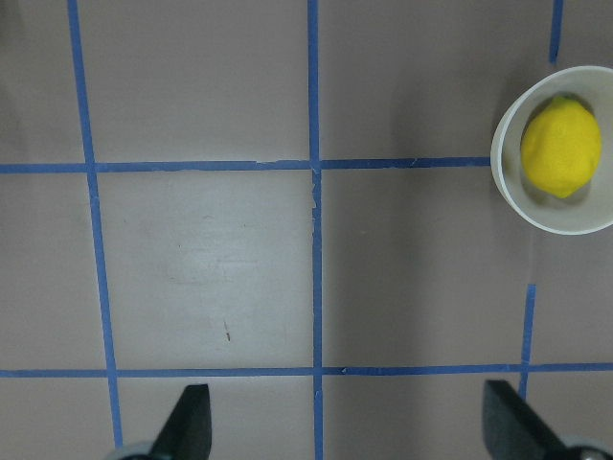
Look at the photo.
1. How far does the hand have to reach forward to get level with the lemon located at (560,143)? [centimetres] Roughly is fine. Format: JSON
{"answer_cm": 27}
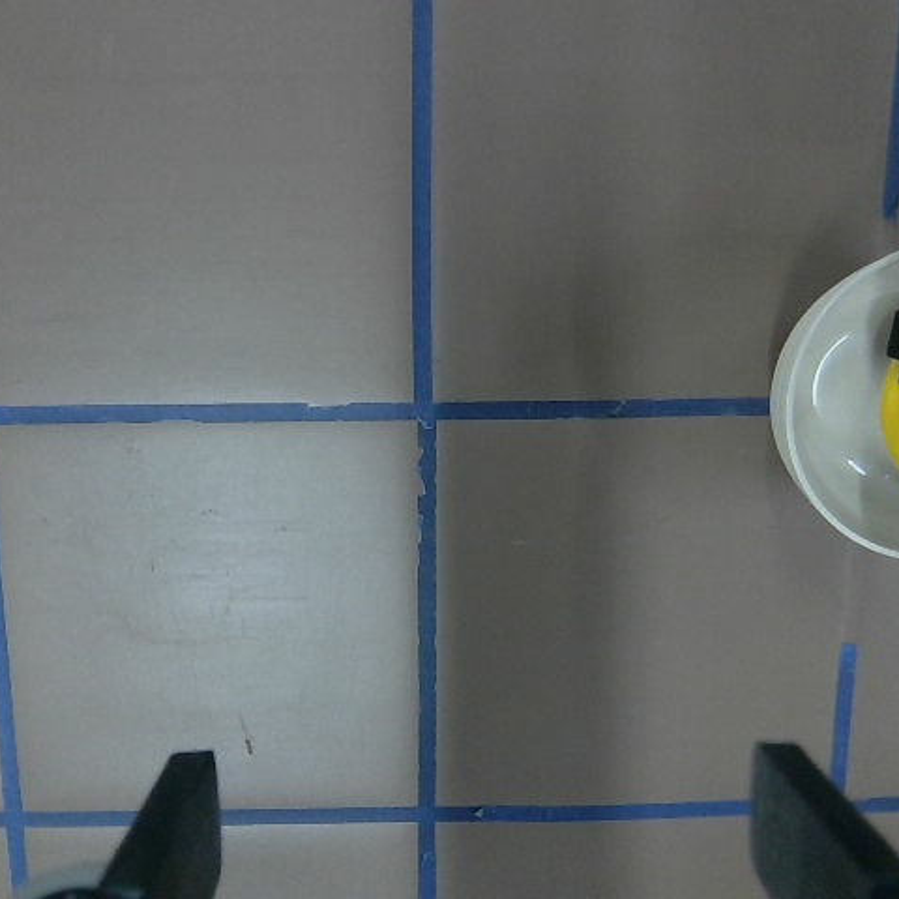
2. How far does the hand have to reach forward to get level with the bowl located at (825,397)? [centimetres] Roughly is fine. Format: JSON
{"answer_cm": 31}
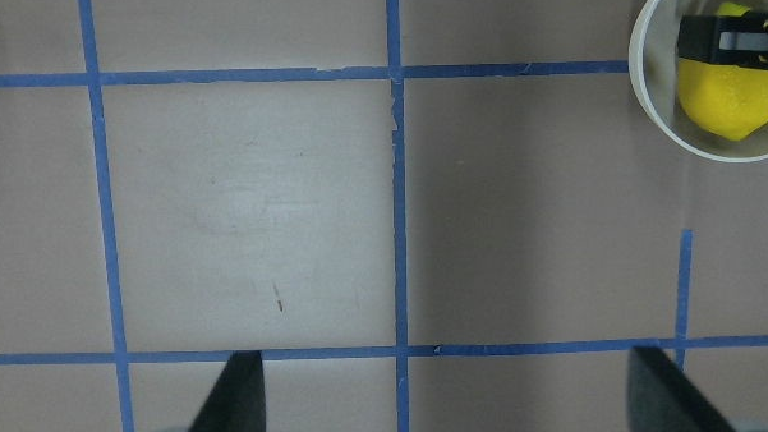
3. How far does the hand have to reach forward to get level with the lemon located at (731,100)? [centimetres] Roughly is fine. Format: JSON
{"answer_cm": 28}
